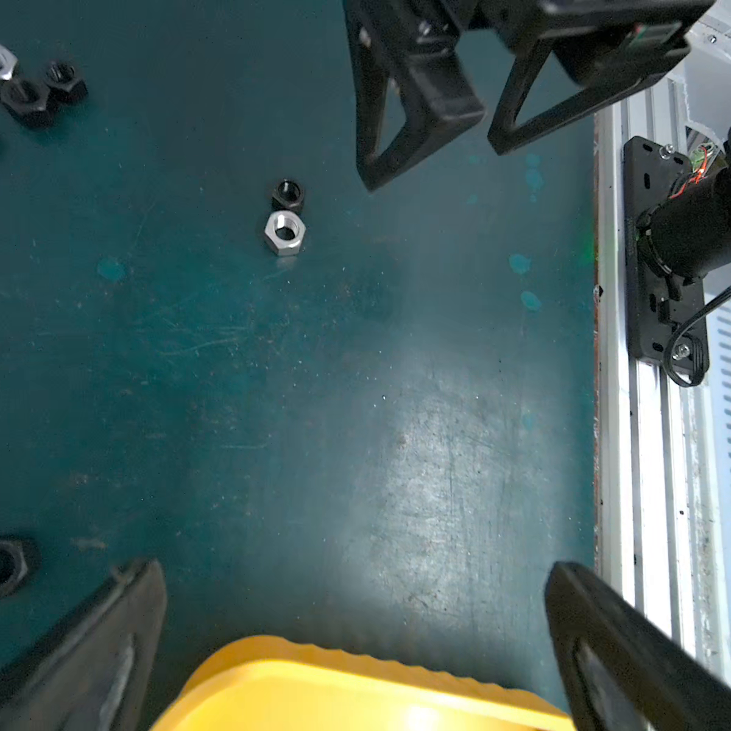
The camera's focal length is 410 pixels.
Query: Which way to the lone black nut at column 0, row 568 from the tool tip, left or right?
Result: left
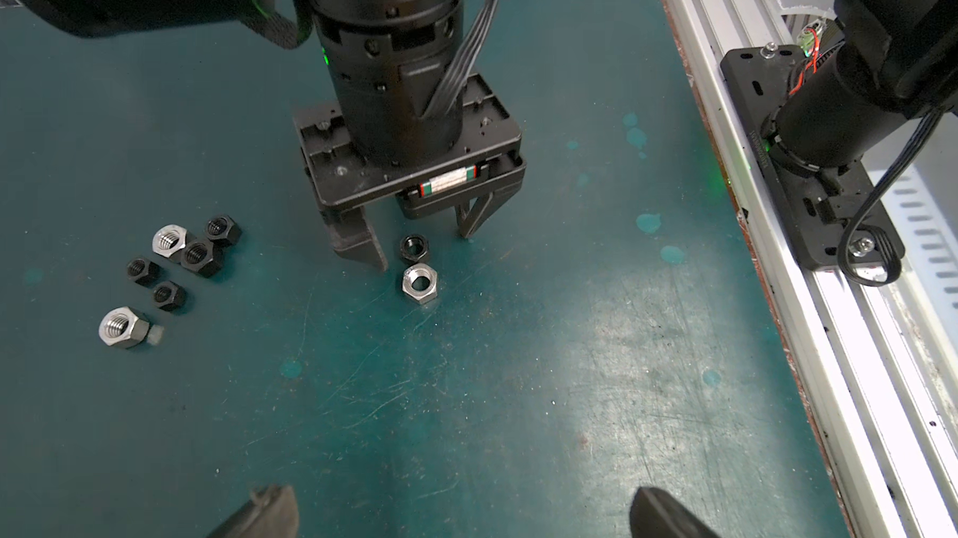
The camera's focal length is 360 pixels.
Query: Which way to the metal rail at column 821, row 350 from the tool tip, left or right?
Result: right
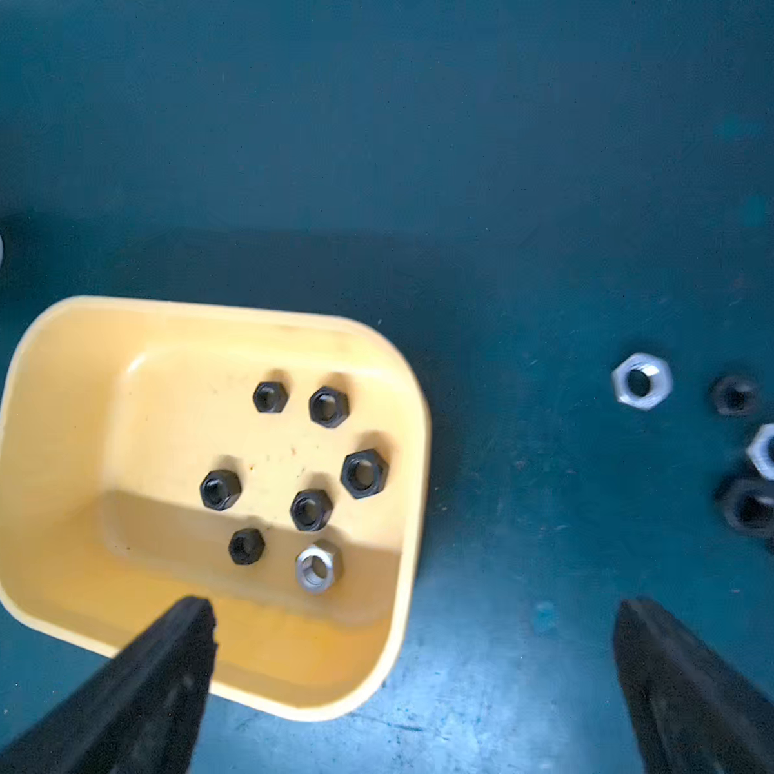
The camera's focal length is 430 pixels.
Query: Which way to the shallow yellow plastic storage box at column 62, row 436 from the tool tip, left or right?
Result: left
